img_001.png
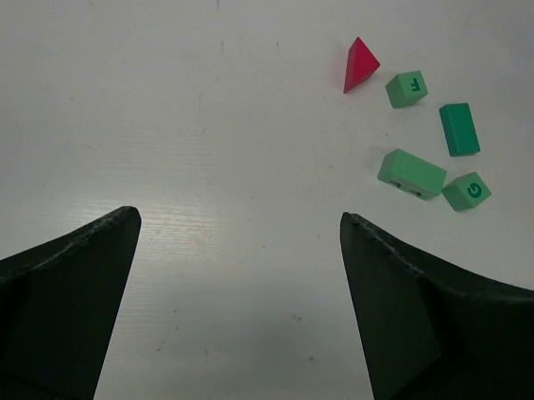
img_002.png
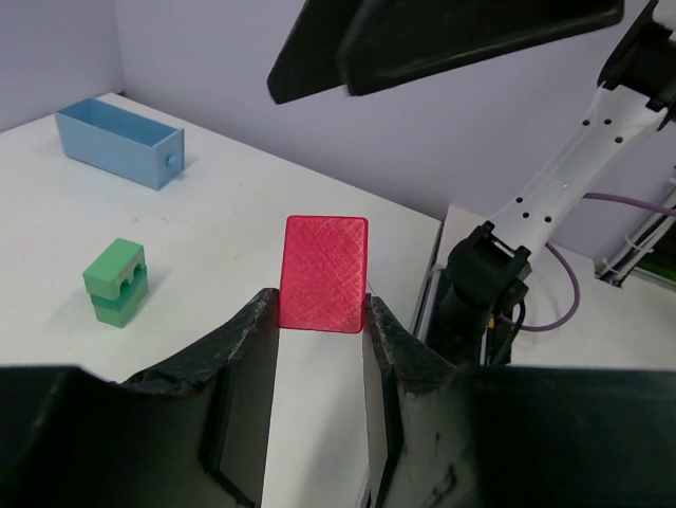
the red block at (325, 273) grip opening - 3 cm
